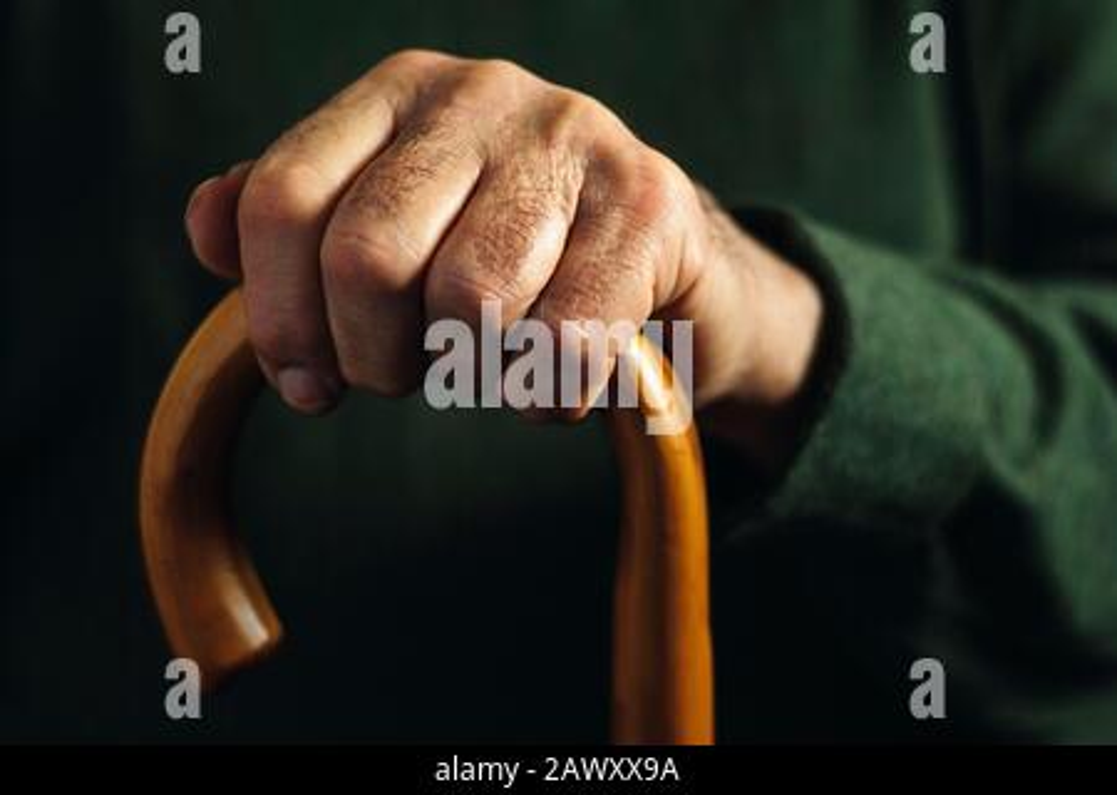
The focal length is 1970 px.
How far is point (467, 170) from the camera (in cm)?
40.7
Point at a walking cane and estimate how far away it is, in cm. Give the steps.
Position in the image: (239, 599)
Opposite edges: (140, 485), (706, 585)
Apparent span = sqrt((706 - 140)^2 + (585 - 485)^2) = 575 px
Actual span: about 12.5 cm
Depth = focal length * actual span / apparent span = 1970 * 12.5 / 575 = 42.8 cm
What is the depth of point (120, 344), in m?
0.650
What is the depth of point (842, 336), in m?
0.517
